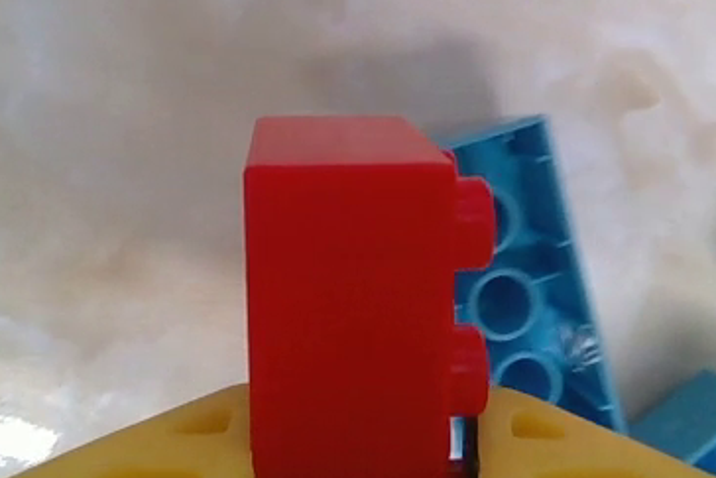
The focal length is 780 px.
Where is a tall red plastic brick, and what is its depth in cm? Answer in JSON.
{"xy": [364, 219], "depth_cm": 6.9}
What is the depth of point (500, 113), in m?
0.16
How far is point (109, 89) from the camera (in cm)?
15.0
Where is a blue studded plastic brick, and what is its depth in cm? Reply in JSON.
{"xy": [715, 425], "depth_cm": 14.9}
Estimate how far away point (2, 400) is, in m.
0.15
